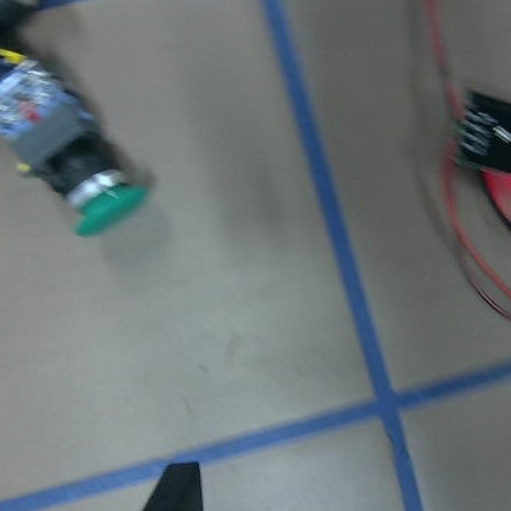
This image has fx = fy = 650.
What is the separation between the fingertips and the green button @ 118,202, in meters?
0.197 meters
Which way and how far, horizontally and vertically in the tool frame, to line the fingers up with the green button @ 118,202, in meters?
left by 0.118 meters and up by 0.059 meters
